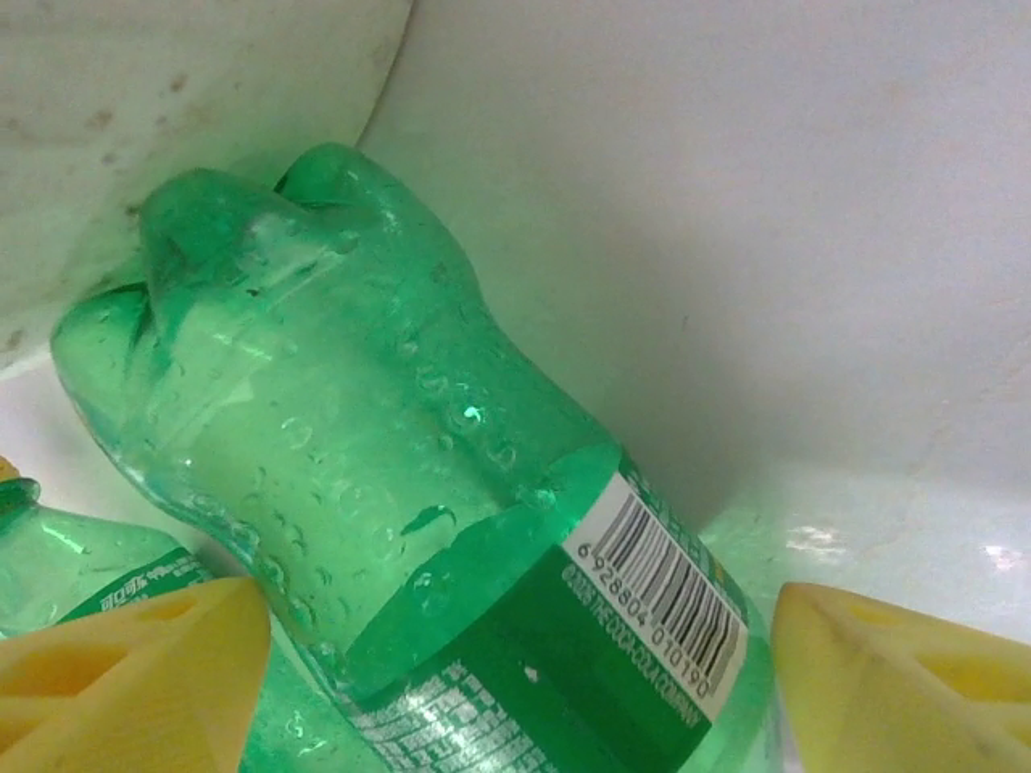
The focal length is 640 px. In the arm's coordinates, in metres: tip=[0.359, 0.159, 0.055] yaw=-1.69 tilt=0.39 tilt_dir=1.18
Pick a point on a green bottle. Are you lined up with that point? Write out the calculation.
Green bottle: pixel (306, 382)
Where the gripper would land: (521, 612)
Offset right in the image ≈ -0.025 m
Offset up in the image ≈ 0.036 m
Image right, in the arm's axes = (cos(yaw), sin(yaw)) = (cos(-1.69), sin(-1.69)) = (-0.119, -0.993)
Image up, in the arm's axes = (-sin(yaw), cos(yaw)) = (0.993, -0.119)
Move = offset right · image right + offset up · image up = -0.025 · (-0.119, -0.993) + 0.036 · (0.993, -0.119) = (0.039, 0.021) m
Goal = tip + move = (0.359, 0.159) + (0.039, 0.021) = (0.398, 0.180) m
Distance to move = √(0.039² + 0.021²) = 0.044 m
Lined up (within 0.02 m)? 0.044 ≥ 0.02, so no
